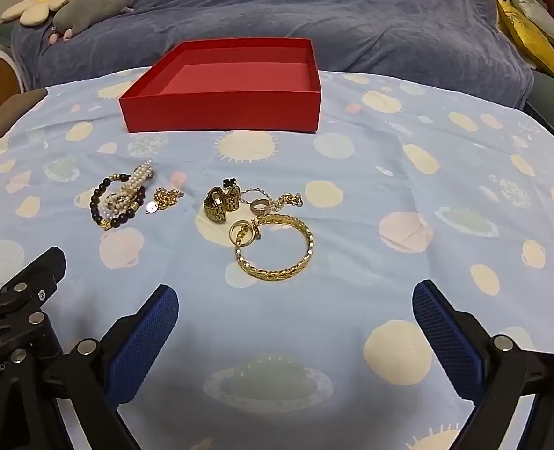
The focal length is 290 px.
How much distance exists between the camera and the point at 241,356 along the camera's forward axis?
0.538 ft

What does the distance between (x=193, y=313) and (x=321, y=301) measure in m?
0.09

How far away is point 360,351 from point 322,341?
26 millimetres

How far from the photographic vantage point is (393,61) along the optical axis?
29.81 inches

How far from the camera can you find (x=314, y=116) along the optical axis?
0.974ft

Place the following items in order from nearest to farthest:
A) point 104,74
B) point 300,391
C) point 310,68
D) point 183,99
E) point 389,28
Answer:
point 300,391 < point 183,99 < point 310,68 < point 389,28 < point 104,74

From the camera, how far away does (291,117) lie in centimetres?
30.0

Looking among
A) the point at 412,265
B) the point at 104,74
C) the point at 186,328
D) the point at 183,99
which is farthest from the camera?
the point at 104,74

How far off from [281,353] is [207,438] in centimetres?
7.2

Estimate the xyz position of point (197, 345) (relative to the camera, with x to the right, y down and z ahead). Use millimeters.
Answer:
(-51, 77, 167)

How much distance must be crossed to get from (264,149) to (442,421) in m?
0.29

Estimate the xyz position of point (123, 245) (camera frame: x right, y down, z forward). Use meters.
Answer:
(-0.125, 0.019, 0.212)

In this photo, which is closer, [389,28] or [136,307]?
[136,307]

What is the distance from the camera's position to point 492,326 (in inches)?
6.49

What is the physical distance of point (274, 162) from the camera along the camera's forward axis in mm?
282

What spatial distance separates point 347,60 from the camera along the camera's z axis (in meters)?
0.77

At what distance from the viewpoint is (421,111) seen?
0.37 meters

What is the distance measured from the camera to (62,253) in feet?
0.42

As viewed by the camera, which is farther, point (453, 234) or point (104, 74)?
point (104, 74)

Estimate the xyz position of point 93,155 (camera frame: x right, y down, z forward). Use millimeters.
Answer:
(-221, -78, 287)

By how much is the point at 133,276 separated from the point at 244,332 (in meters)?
0.09

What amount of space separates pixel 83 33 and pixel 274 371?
4.383ft

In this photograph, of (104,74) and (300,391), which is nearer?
(300,391)
